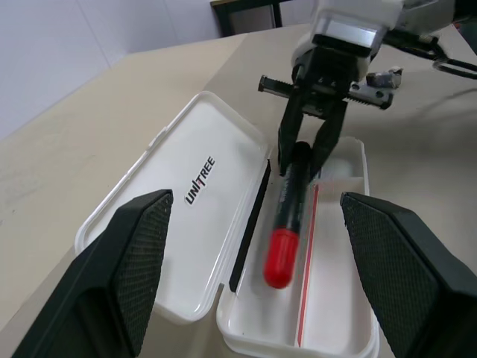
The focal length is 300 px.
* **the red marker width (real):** 1.6 centimetres
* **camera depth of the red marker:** 17.6 centimetres
